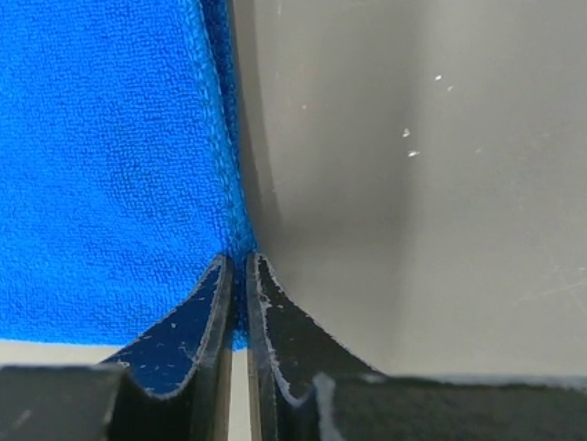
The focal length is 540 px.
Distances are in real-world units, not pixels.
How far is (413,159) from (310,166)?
0.086ft

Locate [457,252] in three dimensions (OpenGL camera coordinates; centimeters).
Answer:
(4.1, -0.8, -14.0)

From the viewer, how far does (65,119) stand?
0.480 feet

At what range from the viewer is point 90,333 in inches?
6.44

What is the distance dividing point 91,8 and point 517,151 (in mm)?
113

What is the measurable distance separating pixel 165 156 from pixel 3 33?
5.8 centimetres

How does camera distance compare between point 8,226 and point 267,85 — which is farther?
point 8,226

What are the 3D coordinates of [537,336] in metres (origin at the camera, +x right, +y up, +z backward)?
(0.061, -0.029, -0.142)

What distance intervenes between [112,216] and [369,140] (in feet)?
0.245

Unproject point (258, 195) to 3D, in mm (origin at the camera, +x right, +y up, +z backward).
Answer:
(-10, 7, -148)

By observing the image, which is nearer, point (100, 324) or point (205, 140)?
point (205, 140)

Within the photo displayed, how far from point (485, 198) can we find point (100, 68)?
10.5cm

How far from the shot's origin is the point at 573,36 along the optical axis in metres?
0.119

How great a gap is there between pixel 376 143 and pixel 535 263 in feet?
0.158

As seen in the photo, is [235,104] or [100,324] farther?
[100,324]

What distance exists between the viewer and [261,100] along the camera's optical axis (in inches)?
5.48

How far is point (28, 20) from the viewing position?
0.140 meters

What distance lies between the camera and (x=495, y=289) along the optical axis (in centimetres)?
14.1

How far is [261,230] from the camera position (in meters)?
0.151

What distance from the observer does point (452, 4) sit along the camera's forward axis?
0.122 metres

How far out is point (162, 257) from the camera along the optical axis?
0.152 metres
